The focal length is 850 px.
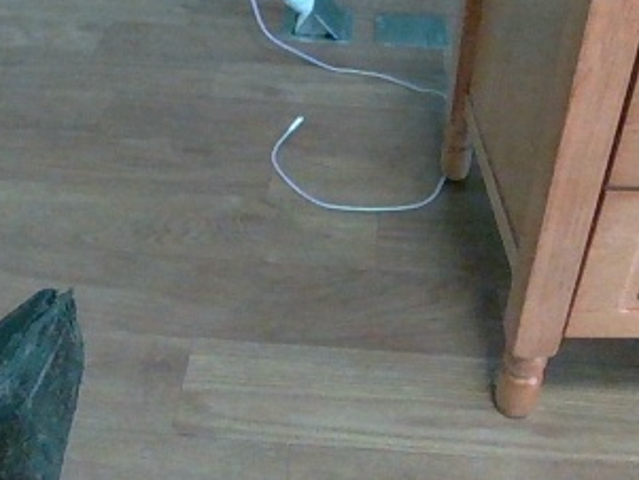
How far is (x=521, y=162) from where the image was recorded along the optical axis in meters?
0.69

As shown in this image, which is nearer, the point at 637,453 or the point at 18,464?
the point at 18,464

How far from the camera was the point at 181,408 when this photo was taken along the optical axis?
0.77 metres

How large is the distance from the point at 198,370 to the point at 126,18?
760 mm

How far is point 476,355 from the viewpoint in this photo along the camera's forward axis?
0.82m

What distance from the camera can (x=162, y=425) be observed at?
75.4cm

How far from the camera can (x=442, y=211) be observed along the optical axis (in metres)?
0.99

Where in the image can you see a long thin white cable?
[296,126]

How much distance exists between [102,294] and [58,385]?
807 millimetres

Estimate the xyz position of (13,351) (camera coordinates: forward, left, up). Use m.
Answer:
(0.085, 0.030, -0.011)

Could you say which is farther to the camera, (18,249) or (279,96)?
(279,96)

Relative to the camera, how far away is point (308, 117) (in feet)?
3.74

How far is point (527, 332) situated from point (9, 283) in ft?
1.73

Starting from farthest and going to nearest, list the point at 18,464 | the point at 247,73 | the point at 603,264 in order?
the point at 247,73, the point at 603,264, the point at 18,464

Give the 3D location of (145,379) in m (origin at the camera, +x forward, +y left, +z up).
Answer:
(0.794, 0.159, -0.125)

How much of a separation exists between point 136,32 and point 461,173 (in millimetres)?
595

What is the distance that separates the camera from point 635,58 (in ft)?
1.70

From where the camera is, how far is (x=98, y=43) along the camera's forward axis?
128.6 centimetres
